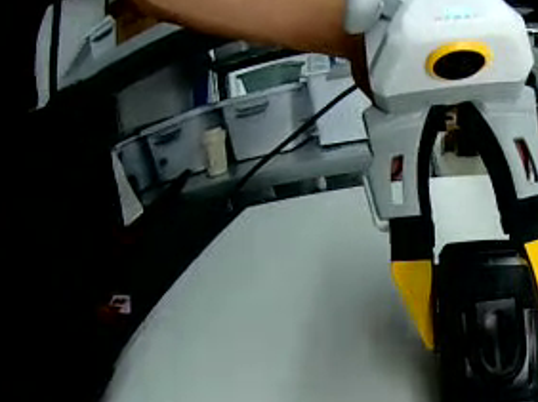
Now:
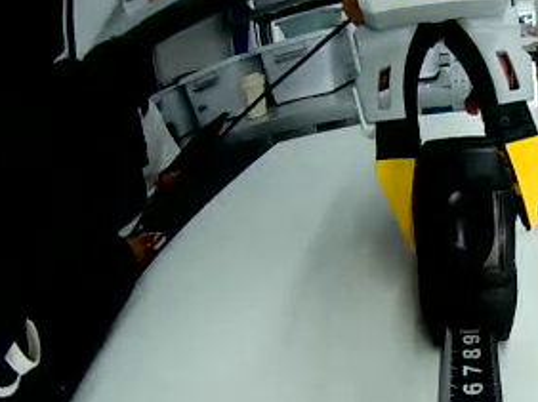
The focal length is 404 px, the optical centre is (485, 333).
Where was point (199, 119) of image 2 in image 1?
[159, 173]
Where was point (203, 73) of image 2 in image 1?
[164, 125]
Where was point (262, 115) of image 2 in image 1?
[222, 172]
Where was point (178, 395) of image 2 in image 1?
out of view
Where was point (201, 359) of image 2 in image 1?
out of view
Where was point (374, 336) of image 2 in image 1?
out of view
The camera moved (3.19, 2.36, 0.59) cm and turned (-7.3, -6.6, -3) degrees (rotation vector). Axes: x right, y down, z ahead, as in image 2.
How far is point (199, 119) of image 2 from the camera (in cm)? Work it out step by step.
In image 1: (159, 173)
Lens distortion: too large to triangulate
Depth by eye ≈ 109.7 cm
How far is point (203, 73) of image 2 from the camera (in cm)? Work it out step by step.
In image 1: (164, 125)
Lens distortion: too large to triangulate
Depth by eye ≈ 96.3 cm
